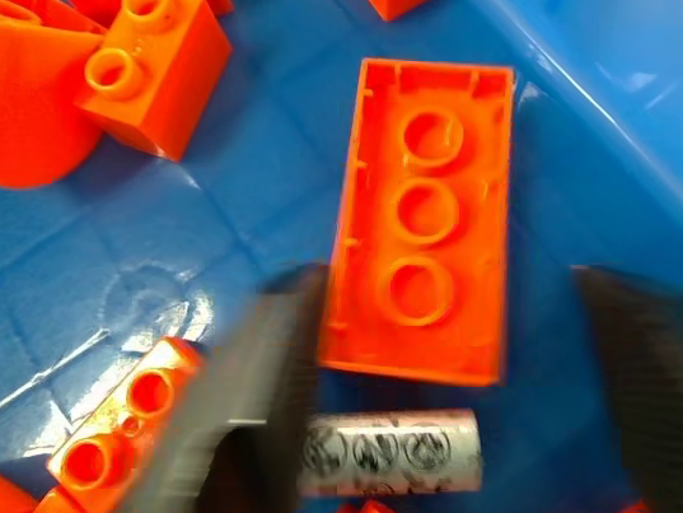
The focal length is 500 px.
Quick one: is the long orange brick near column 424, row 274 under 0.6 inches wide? No.
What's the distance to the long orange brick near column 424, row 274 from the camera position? About 9.5 centimeters.
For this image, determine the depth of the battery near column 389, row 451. About 8.9 centimeters.
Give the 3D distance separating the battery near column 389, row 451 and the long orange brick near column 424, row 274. About 3.2 centimeters.
